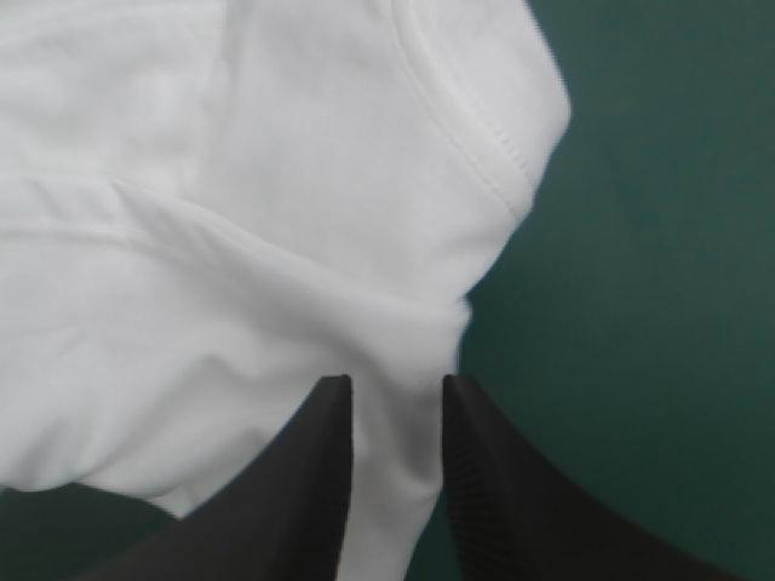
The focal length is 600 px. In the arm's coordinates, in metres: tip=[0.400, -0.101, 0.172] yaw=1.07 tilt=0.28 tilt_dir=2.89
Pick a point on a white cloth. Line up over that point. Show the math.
White cloth: pixel (262, 194)
Going straight down, the gripper lands at: (402, 360)
Offset right in the picture ≈ -0.045 m
Offset up in the picture ≈ 0.047 m
Picture right, in the arm's axes = (cos(yaw), sin(yaw)) = (cos(1.07), sin(1.07)) = (0.480, 0.877)
Picture up, in the arm's axes = (-sin(yaw), cos(yaw)) = (-0.877, 0.480)
Move = offset right × picture right + offset up × picture up = -0.045 × (0.480, 0.877) + 0.047 × (-0.877, 0.480) = (-0.063, -0.017) m
Goal = tip + move = (0.400, -0.101) + (-0.063, -0.017) = (0.337, -0.118) m
Distance to move = √((-0.063)² + (-0.017)²) = 0.065 m
Lined up before moving (within 0.02 m)? 0.065 ≥ 0.02, so no
